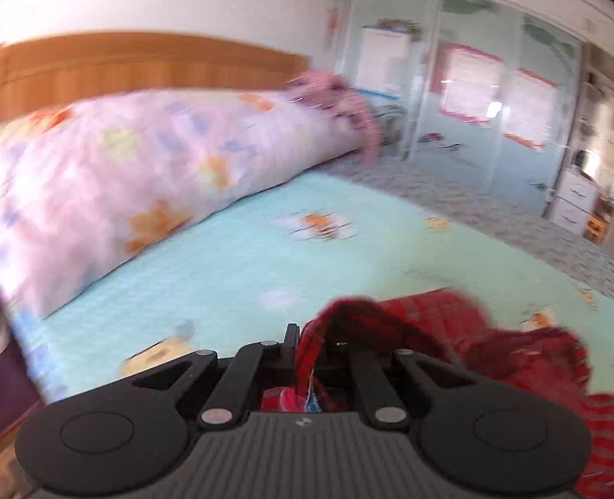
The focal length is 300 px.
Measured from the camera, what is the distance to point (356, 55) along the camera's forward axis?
6.829ft

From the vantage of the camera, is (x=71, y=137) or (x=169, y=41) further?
(x=169, y=41)

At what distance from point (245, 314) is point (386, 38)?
2.533 meters

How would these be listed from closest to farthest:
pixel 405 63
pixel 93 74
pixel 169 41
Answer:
pixel 93 74, pixel 169 41, pixel 405 63

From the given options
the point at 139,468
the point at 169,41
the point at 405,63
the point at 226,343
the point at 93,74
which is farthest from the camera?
the point at 405,63

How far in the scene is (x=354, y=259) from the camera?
52.1 centimetres

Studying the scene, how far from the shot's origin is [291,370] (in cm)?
9.5

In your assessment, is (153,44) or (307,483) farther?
(153,44)

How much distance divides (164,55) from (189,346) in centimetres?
114.0

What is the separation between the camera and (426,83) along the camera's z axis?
1.945 meters

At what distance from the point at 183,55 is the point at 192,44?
0.258 feet

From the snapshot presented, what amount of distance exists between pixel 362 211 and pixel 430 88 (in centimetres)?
195.3

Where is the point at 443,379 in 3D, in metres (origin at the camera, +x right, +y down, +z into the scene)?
(0.041, 0.039, 0.074)

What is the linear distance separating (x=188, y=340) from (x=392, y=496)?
335mm

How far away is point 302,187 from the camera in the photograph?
77.9cm

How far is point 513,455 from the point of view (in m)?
0.036

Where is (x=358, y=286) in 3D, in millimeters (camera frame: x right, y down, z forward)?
(82, 59, 459)

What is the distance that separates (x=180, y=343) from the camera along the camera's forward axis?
1.028ft

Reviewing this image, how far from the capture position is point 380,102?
218.1 cm

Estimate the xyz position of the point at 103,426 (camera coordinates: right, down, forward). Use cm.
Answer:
(-4.6, 3.9, 4.4)

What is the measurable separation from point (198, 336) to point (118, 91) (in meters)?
0.960

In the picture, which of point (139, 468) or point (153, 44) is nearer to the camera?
point (139, 468)

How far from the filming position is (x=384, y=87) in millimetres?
2108
